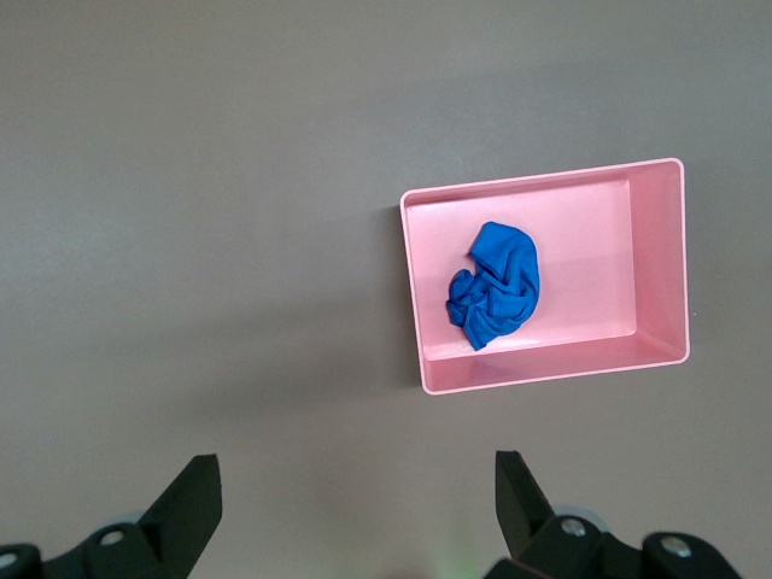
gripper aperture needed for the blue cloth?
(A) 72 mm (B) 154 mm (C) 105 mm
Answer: (C) 105 mm
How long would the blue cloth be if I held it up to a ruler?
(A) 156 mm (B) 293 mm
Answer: (A) 156 mm
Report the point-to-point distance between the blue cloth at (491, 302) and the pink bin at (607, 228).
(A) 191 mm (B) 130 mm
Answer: (A) 191 mm
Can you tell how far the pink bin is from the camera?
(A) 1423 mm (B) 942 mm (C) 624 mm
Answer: (C) 624 mm
